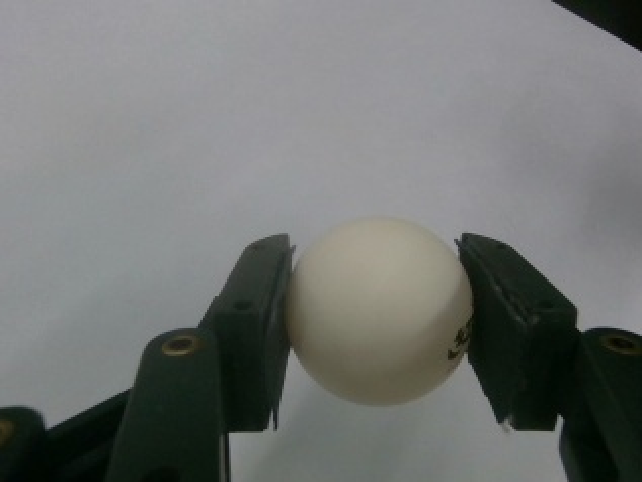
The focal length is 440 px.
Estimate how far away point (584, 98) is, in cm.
29.6
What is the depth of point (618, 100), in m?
0.304
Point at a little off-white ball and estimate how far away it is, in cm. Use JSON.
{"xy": [377, 300], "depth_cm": 7.2}
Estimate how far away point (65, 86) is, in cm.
20.5
